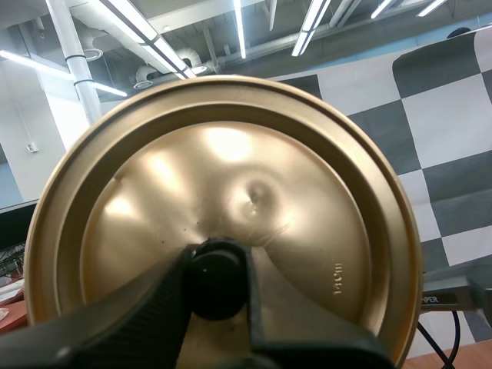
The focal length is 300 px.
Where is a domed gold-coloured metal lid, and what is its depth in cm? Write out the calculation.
Pixel: (248, 161)
Edge pixels: (44, 189), (415, 231)
Size in pixels = sqrt((415 - 44)**2 + (231 - 189)**2) = 373 px
Actual size ~ 17.6 cm
Depth = focal length * actual size / size in pixels = 300 * 17.6 / 373 = 14.2 cm
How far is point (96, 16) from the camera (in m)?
2.617
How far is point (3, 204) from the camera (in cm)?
410.1
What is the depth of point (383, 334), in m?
0.137
